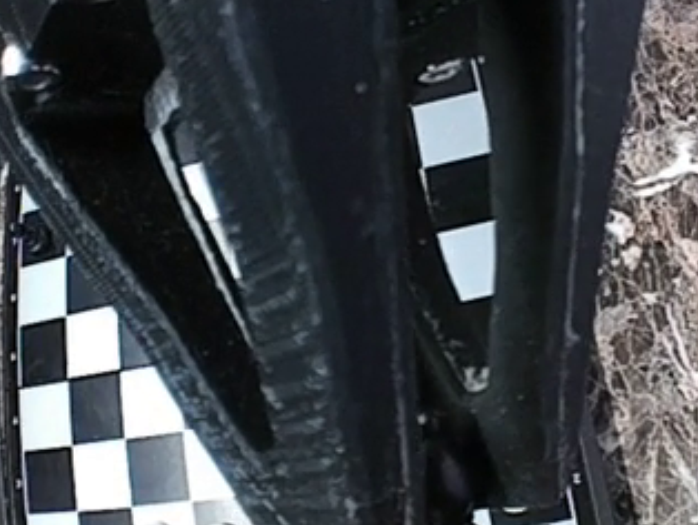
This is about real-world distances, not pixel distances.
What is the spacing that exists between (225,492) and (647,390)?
0.183 m

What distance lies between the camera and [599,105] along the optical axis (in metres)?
0.073

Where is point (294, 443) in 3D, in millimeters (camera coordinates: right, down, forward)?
(-5, 17, 70)

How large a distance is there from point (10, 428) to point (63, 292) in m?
0.075

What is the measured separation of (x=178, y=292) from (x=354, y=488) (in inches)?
1.13

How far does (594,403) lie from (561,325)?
24.6 cm

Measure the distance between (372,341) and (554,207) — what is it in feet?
0.078

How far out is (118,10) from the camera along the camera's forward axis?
0.232 ft

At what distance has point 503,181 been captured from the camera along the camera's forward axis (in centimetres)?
7.8

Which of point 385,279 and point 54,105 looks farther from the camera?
point 54,105

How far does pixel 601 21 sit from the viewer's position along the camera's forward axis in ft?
0.237

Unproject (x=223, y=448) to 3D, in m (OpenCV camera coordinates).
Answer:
(-0.014, 0.020, 0.081)

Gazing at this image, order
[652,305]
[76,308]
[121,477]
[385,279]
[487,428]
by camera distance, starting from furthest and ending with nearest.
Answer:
1. [76,308]
2. [121,477]
3. [652,305]
4. [487,428]
5. [385,279]

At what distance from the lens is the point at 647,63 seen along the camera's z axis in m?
0.334

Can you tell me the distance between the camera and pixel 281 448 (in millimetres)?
73

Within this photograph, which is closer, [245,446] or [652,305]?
[245,446]

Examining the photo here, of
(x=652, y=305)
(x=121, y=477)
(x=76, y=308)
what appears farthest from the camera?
(x=76, y=308)

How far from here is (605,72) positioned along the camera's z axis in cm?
7.3

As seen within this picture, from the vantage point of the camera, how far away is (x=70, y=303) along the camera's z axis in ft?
1.206

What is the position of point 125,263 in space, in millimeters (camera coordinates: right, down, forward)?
(-24, 0, 81)

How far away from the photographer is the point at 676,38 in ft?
1.093

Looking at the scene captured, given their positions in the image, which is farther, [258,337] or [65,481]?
[65,481]
